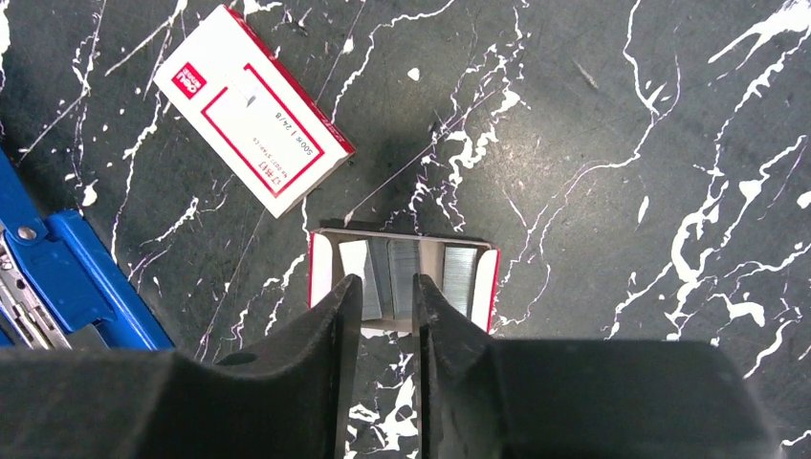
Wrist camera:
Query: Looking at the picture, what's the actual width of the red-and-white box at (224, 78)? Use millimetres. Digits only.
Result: 40
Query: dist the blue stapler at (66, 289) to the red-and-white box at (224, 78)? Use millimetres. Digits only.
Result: 105
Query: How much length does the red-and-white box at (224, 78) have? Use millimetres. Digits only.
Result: 69
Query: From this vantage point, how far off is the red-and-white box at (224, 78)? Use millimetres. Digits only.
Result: 150
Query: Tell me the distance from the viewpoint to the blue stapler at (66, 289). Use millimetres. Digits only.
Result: 163
